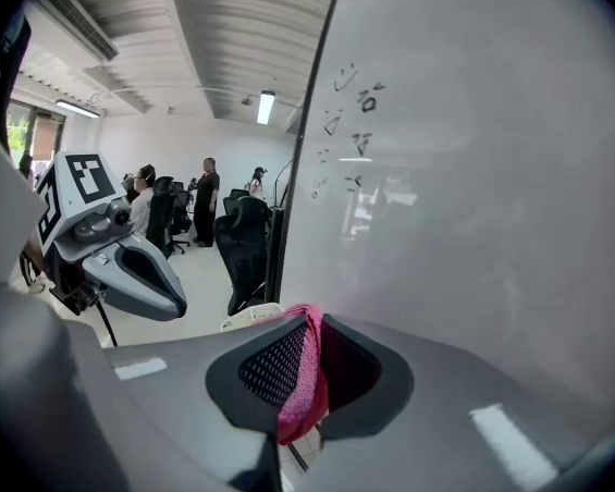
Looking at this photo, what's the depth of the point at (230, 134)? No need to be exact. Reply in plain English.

The camera is 3.0 m from the point at (230, 134).

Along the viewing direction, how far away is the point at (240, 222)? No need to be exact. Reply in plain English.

0.9 m from the camera.

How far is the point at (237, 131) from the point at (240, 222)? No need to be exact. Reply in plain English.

I get 3.3 m.

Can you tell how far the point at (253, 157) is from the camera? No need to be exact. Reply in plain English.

3.2 m or so.

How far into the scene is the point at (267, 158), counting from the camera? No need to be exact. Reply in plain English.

Its depth is about 3.3 m.

